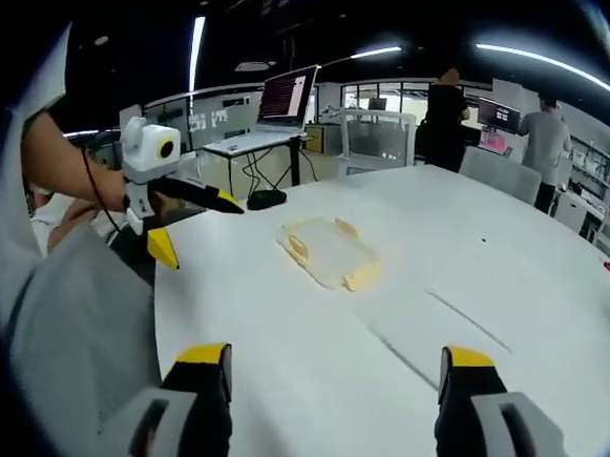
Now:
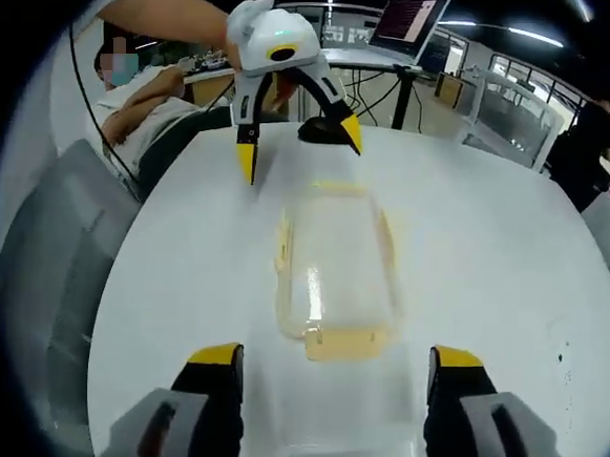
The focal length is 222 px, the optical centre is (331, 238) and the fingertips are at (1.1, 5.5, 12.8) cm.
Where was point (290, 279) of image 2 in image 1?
[314, 264]
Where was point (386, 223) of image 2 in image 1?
[343, 221]
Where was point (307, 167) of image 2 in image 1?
[271, 221]
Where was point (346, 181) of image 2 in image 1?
[300, 218]
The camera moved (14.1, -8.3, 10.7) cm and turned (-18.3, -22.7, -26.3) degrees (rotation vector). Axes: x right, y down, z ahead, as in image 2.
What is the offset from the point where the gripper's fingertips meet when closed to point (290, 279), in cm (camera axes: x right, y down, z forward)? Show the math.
Match in image 1: (314, 264)
Lens distortion: small
Corrected for the turn = (314, 264) rotated by (18.3, 22.7, 26.3) degrees = (409, 204)
Parallax in x = 409 - 290 = 119 px
Pixels from centre = 409 - 331 = 78 px
Depth = (focal length · move right - pixels from centre · move ahead) / parallax = (222 · 14.1 - 78 · 10.7) / 119 = (3130.2 - 834.6) / 119 = 2295.6 / 119 = 19.3 cm
Right of the camera ≈ -3.7 cm
Down from the camera ≈ 3.7 cm
Offset = (right, down, depth) - fingertips = (-3.7, 3.7, 19.3) - (1.1, 5.5, 12.8) = (-4.8, -1.8, 6.5) cm
If I closed now, would that point be between the fingertips? no
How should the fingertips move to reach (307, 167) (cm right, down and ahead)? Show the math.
Match in image 1: (271, 221)
Lens distortion: small
Corrected for the turn = (271, 221) rotated by (18.3, 22.7, 26.3) degrees = (389, 141)
Parallax in x = 389 - 307 = 82 px
Pixels from centre = 389 - 331 = 58 px
Depth = (focal length · move right - pixels from centre · move ahead) / parallax = (222 · 14.1 - 58 · 10.7) / 82 = (3130.2 - 620.6) / 82 = 2509.6 / 82 = 30.6 cm
Right of the camera ≈ -3.5 cm
Down from the camera ≈ -10.3 cm
Offset = (right, down, depth) - fingertips = (-3.5, -10.3, 30.6) - (1.1, 5.5, 12.8) = (-4.6, -15.8, 17.8) cm
If I closed now, would that point be between the fingertips? no
